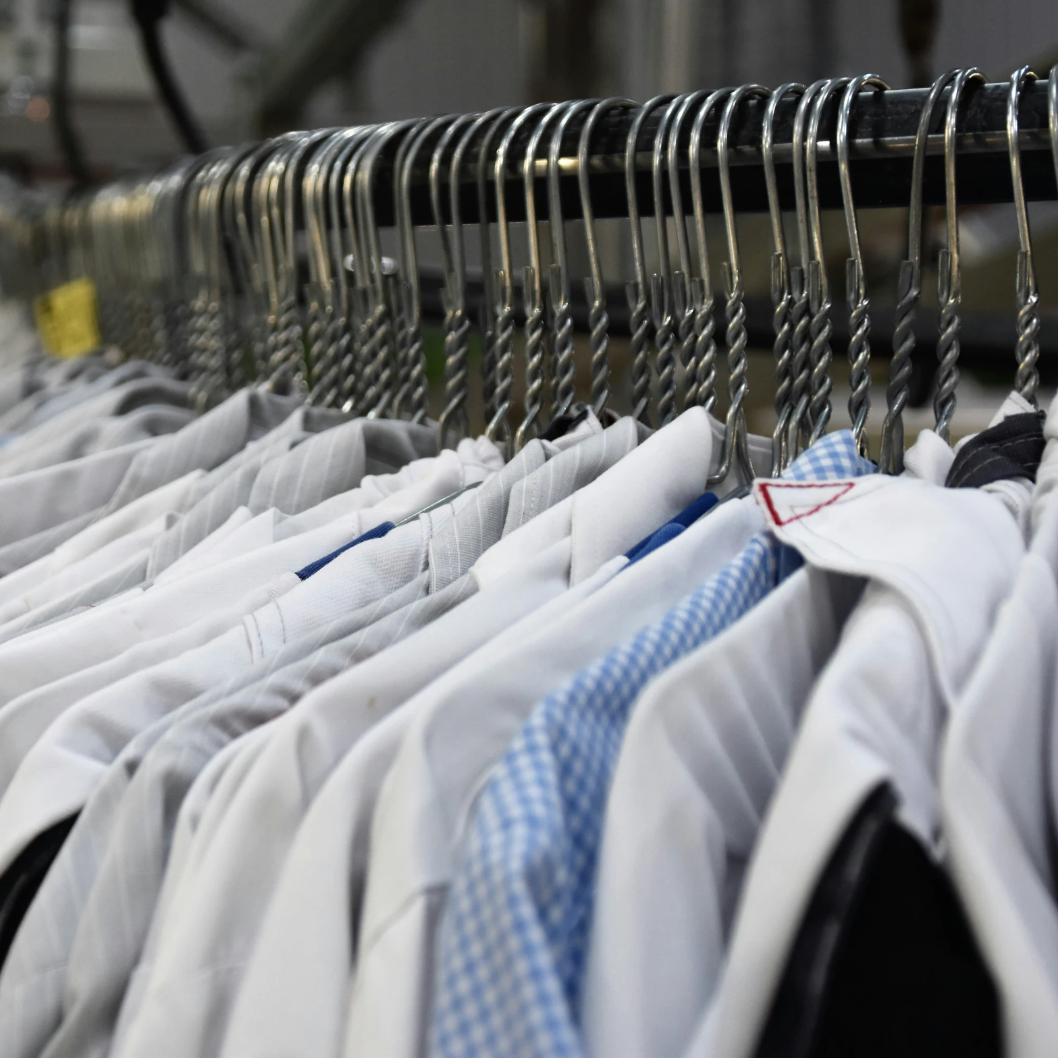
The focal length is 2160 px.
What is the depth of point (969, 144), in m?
0.59
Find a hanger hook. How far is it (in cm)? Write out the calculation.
Pixel: (732, 300)
Opposite edges: (736, 91), (742, 478)
Size in the image = sqrt((742 - 736)**2 + (478 - 91)**2) = 387 px
True size ~ 11.5 cm
Distance from the camera = focal length * true size / size in the image = 2160 * 11.5 / 387 = 64.2 cm
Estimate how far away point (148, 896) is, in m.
0.54
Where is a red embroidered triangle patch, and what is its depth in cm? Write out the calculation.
Pixel: (799, 498)
Opposite edges: (764, 505), (851, 489)
Size in the image = sqrt((851 - 764)**2 + (505 - 489)**2) = 88 px
True size ~ 2.2 cm
Distance from the camera = focal length * true size / size in the image = 2160 * 2.2 / 88 = 54.0 cm
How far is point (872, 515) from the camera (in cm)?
52.7
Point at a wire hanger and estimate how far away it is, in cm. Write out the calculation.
Pixel: (909, 296)
Opposite edges: (886, 473), (944, 73)
Size in the image = sqrt((944 - 886)**2 + (473 - 73)**2) = 404 px
True size ~ 11.4 cm
Distance from the camera = focal length * true size / size in the image = 2160 * 11.4 / 404 = 61.0 cm
